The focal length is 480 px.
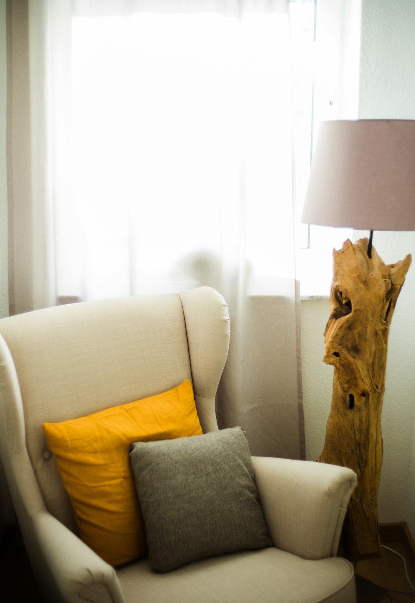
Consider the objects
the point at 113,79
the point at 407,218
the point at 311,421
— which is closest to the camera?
the point at 407,218

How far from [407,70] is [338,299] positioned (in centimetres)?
92

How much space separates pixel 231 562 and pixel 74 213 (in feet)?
3.76

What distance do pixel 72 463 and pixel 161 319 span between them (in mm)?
493

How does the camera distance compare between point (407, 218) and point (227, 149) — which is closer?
point (407, 218)

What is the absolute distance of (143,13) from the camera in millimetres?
1540

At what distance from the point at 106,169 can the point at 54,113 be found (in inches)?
9.2

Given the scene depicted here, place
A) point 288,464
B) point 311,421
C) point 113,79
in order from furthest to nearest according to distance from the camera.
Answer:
point 311,421, point 113,79, point 288,464

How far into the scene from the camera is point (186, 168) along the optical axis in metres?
1.62

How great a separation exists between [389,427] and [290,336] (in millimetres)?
566

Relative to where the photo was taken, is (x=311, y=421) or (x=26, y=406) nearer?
(x=26, y=406)

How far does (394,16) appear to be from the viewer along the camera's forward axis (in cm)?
164

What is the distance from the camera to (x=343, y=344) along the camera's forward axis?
1.33 m

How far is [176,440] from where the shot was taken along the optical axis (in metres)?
1.27

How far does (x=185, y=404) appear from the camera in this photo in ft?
4.61

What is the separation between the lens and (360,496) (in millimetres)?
1418

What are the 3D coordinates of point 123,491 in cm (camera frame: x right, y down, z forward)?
(-21, 48, 120)

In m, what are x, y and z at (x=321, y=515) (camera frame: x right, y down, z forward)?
(0.28, 0.53, 1.19)

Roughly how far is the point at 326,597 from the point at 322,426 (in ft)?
2.77

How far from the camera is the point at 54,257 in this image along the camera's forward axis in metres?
1.62

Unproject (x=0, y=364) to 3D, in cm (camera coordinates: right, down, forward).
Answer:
(-48, 15, 112)

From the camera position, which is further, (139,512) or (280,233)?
(280,233)

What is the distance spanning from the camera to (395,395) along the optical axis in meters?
1.85
